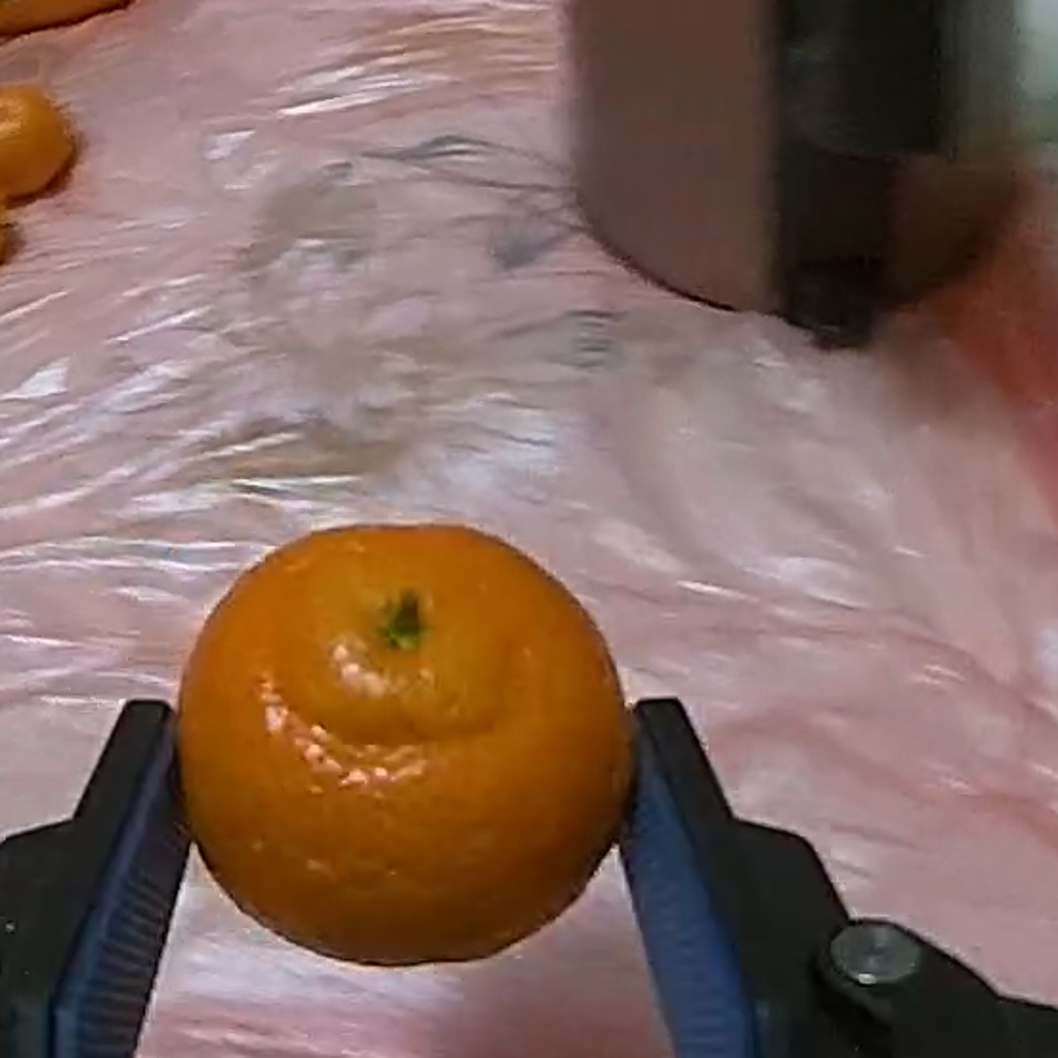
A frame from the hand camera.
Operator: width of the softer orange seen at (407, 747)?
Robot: The physical width of the softer orange seen at (407, 747) comes out to 4.1 cm.
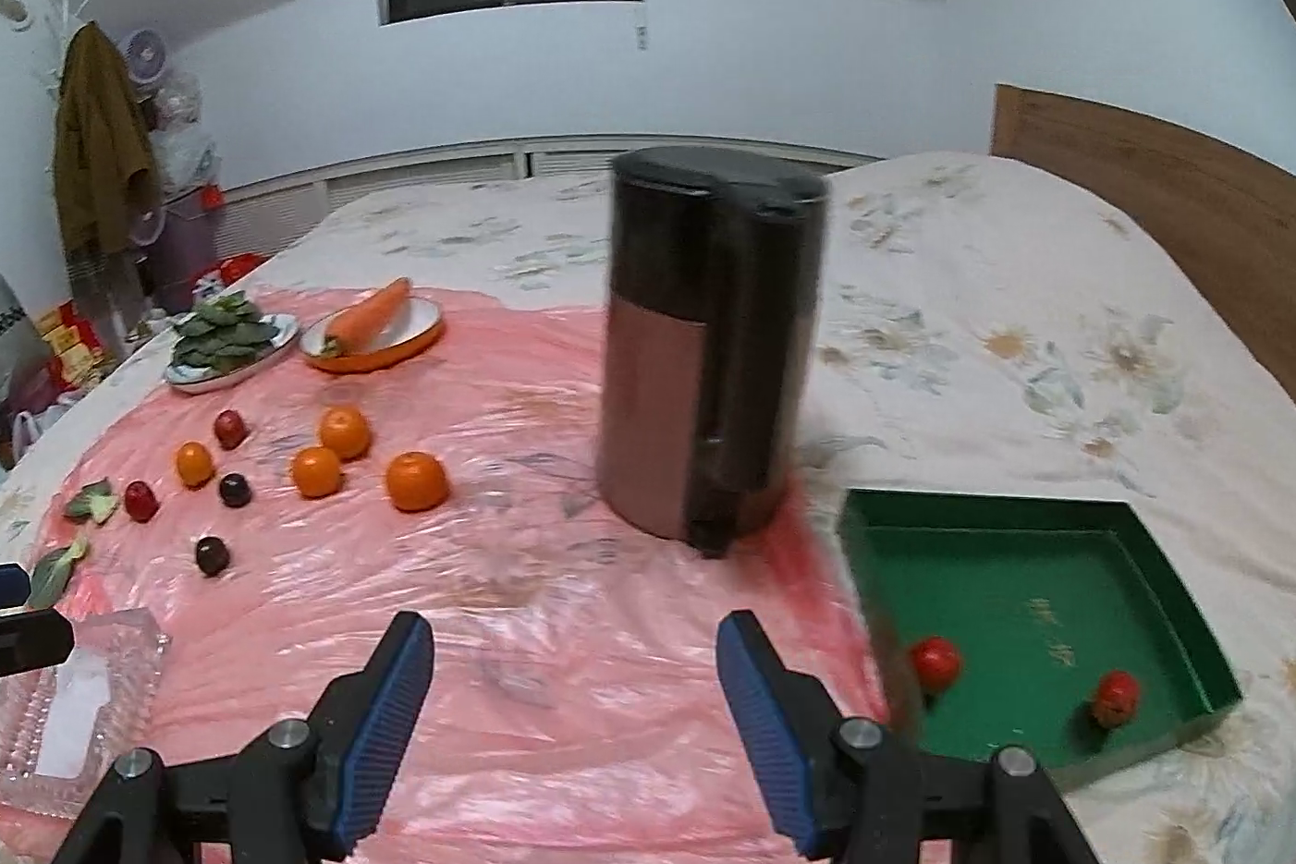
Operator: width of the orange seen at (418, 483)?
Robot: The physical width of the orange seen at (418, 483) comes out to 4.2 cm.
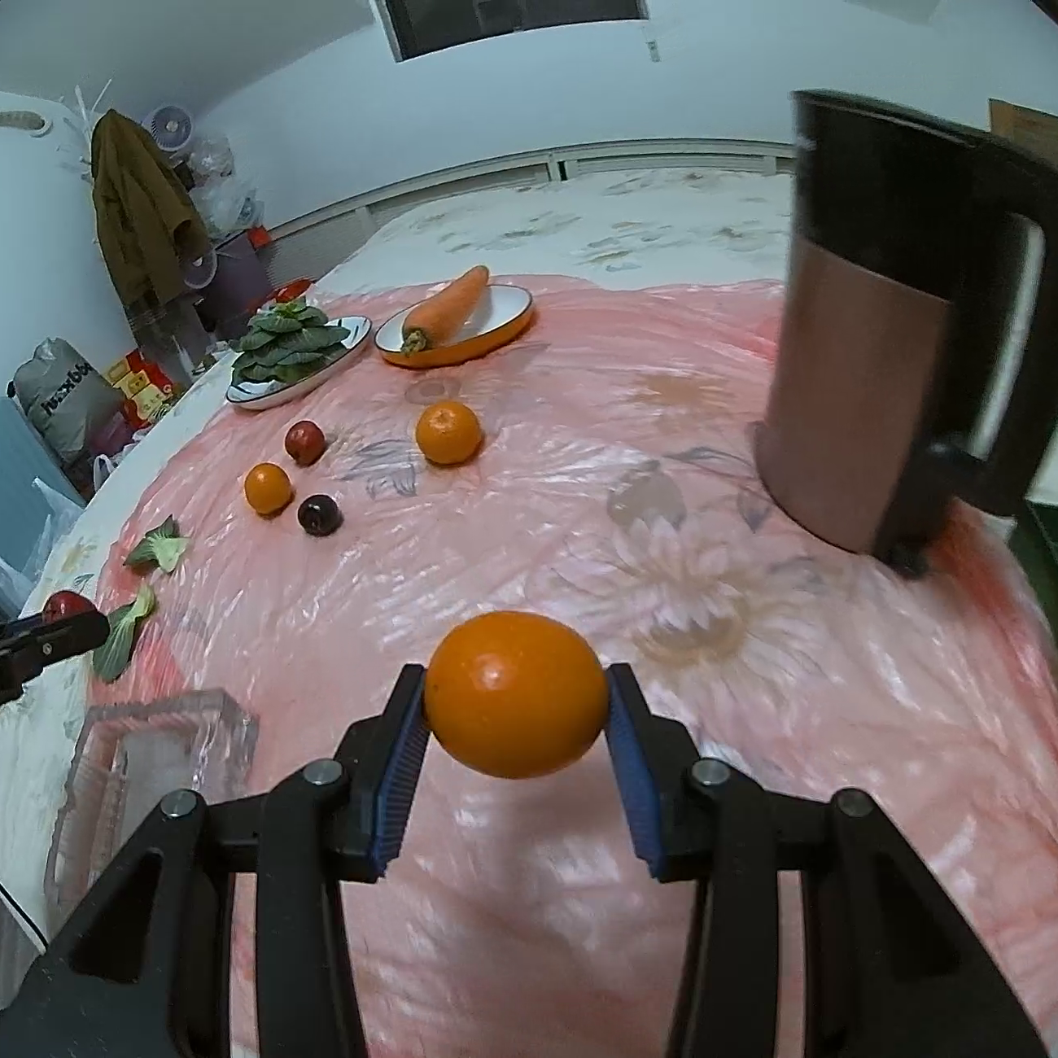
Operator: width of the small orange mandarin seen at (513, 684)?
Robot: The physical width of the small orange mandarin seen at (513, 684) comes out to 4.0 cm.
